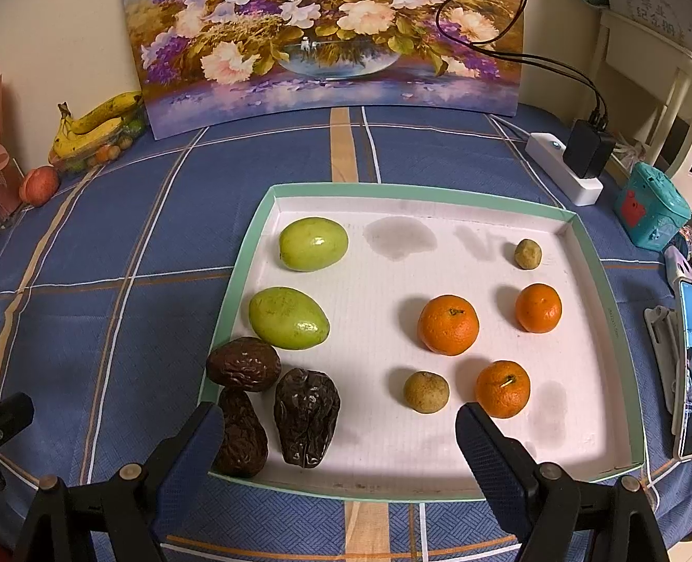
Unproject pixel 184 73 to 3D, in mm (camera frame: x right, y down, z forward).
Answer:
(-232, -317, 356)

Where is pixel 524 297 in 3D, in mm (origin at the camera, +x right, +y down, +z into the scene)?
(124, 8, 197)

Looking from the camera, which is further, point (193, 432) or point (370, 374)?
point (370, 374)

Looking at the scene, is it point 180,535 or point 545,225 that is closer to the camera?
point 180,535

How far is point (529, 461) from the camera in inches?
2.58

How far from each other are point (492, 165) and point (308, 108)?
267 mm

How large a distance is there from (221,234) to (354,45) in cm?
32.1

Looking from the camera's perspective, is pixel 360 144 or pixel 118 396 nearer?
pixel 118 396

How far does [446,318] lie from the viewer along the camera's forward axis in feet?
0.59

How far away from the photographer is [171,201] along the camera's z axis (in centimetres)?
31.0

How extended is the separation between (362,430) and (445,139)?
1.120 feet

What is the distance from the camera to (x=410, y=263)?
0.798 ft

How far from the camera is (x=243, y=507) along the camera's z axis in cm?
14.5

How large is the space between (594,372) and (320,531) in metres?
0.22

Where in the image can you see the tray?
(615, 300)

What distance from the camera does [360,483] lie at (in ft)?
0.51

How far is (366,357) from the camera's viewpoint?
7.87 inches

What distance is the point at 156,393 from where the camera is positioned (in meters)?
0.19
